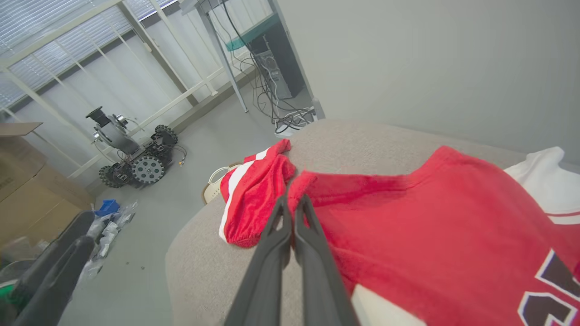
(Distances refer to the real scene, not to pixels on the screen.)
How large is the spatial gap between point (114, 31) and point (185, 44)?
0.590 meters

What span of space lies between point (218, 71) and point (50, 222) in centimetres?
198.9

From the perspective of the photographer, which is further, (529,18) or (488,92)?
(488,92)

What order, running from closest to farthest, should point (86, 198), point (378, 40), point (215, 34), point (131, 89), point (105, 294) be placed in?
1. point (378, 40)
2. point (105, 294)
3. point (215, 34)
4. point (86, 198)
5. point (131, 89)

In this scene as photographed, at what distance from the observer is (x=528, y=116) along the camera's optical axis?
42.5 cm

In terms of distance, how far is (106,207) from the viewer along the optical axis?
1.561 metres

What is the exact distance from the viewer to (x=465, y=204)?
0.723ft

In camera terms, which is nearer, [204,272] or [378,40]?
[204,272]

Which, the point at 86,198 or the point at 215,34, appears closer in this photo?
the point at 215,34

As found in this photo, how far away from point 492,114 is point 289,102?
1346 mm

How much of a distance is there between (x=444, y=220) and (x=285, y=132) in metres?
1.141

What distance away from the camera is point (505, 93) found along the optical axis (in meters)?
0.431

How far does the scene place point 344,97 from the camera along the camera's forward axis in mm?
800

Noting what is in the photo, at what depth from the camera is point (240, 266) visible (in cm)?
32.2

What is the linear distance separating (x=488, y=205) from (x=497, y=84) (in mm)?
383

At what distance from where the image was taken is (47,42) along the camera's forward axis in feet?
5.398

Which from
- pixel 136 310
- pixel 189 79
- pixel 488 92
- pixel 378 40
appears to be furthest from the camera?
pixel 189 79

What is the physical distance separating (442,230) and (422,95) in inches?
19.21

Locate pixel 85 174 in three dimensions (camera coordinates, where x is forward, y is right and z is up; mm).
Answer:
(2048, -1903, 55)

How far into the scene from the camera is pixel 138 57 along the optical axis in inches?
80.87

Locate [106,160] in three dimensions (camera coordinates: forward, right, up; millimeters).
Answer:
(2117, -1758, 191)

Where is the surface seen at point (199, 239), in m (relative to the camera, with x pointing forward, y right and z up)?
(0.420, -0.170, -0.110)

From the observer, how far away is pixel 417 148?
0.345m
